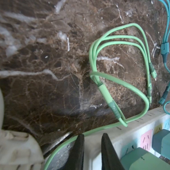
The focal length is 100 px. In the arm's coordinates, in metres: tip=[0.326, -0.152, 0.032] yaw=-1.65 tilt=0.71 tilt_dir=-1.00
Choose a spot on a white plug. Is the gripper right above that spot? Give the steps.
White plug: pixel (6, 147)
Going straight down, the gripper lands at: (81, 128)
Gap right in the picture: about -0.064 m
Gap up in the picture: about 0.015 m, ignoring height (the point only appears below the landing spot because of the viewpoint)
Picture right, in the arm's axes = (cos(yaw), sin(yaw)) = (cos(-1.65), sin(-1.65)) = (-0.079, -0.997)
Picture up, in the arm's axes = (-sin(yaw), cos(yaw)) = (0.997, -0.079)
Move = gap right * picture right + gap up * picture up = -0.064 * (-0.079, -0.997) + 0.015 * (0.997, -0.079) = (0.020, 0.063) m
Goal = tip + move = (0.326, -0.152) + (0.020, 0.063) = (0.346, -0.089) m
Length of the move = sqrt(0.020^2 + 0.063^2) = 0.066 m
Lined up (within 0.02 m)? 0.066 >= 0.02, so no
